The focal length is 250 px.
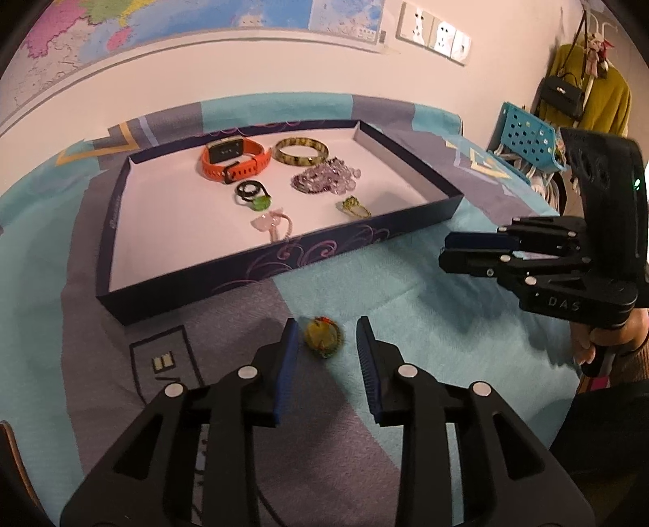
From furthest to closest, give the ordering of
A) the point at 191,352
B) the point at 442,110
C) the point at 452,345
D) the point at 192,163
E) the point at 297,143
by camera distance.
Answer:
the point at 442,110, the point at 297,143, the point at 192,163, the point at 452,345, the point at 191,352

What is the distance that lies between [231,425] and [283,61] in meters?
0.42

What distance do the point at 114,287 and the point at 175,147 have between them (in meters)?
0.17

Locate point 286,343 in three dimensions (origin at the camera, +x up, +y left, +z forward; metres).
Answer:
(-0.034, 0.016, 0.098)

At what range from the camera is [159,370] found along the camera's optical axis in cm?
10.3

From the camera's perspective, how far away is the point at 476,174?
0.33m

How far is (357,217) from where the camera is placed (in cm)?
20.5

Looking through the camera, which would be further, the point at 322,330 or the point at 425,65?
the point at 425,65

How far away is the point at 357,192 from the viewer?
0.23 m

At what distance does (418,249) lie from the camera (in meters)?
0.20

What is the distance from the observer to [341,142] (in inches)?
12.08

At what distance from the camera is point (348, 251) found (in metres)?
0.18

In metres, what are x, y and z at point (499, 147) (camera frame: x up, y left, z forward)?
(0.429, -0.648, 0.696)

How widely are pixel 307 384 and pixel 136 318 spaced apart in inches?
4.24

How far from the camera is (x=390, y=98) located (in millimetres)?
419

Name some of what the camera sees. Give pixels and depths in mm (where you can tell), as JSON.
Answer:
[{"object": "green bead ring", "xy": [355, 208]}, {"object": "orange watch", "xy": [235, 158]}, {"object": "navy tray", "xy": [283, 259], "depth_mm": 148}, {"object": "yellow-green pendant", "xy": [322, 336], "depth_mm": 124}, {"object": "green-brown bangle", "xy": [301, 151]}, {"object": "blue basket", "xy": [527, 135]}]

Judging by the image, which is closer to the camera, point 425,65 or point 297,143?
point 297,143

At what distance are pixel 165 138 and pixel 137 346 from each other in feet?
0.96
